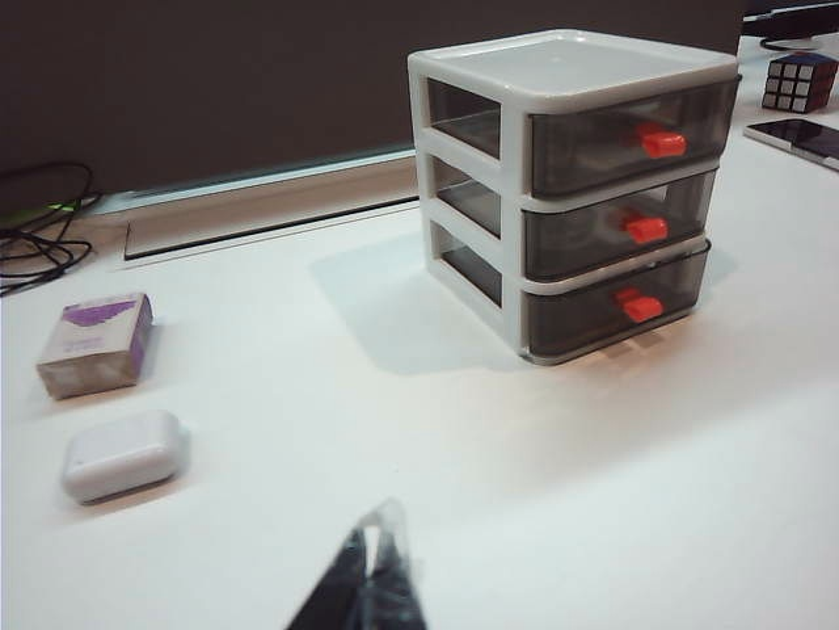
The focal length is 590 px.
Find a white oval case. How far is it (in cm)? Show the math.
Location: (125, 454)
Opposite edges: (112, 422), (133, 491)
Span in pixels = √((133 - 112)² + (491 - 422)²) = 72 px
True span ≈ 3.9 cm
Distance = focal length × true span / span in pixels = 590 × 3.9 / 72 = 32.0 cm
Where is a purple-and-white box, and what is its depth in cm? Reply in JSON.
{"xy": [96, 341], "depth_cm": 37.9}
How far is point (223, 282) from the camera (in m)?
0.494
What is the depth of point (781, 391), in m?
0.331
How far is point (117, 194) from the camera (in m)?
0.655
